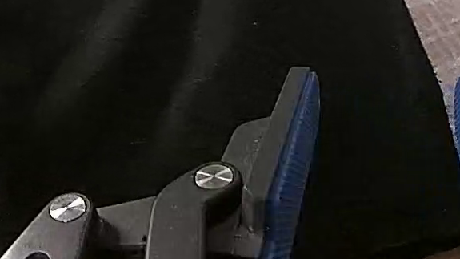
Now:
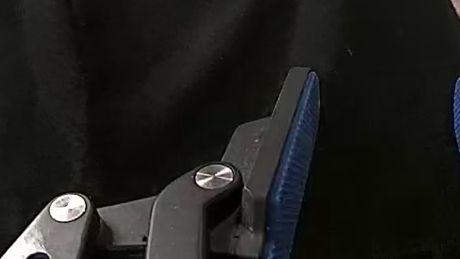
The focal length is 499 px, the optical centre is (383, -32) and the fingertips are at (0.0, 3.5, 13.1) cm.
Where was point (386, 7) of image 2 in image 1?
out of view
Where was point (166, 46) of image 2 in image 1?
[71, 39]
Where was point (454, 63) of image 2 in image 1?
[381, 21]
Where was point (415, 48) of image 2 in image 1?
[342, 7]
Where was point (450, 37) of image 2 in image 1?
out of view
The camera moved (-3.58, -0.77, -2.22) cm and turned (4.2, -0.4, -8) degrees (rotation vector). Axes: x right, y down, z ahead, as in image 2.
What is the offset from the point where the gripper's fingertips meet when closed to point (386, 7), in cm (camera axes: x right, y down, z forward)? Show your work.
Match in image 1: out of view, so can't triangulate
Estimated depth ≈ 23.7 cm
Right of the camera = (x − centre x) × depth ÷ focal length = (386 − 383) × 23.7 ÷ 499 = 0.1 cm
Down from the camera = (y − centre y) × depth ÷ focal length = (7 − (-32)) × 23.7 ÷ 499 = 1.9 cm
From the fingertips = (right, down, depth) − fingertips = (0.1, 1.9, 23.7) − (0.0, 3.5, 13.1) = (0.1, -1.6, 10.6) cm
Would the fingertips close on that exact spot? no
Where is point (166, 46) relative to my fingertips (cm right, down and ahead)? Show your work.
Match in image 1: (71, 39)
Lens distortion: too large to triangulate
Estimated depth ≈ 18.4 cm
Right of the camera ≈ -8.6 cm
Down from the camera ≈ 3.1 cm
From the fingertips = (right, down, depth) − fingertips = (-8.6, 3.1, 18.4) − (0.0, 3.5, 13.1) = (-8.6, -0.4, 5.3) cm
Would the fingertips close on that exact spot? no
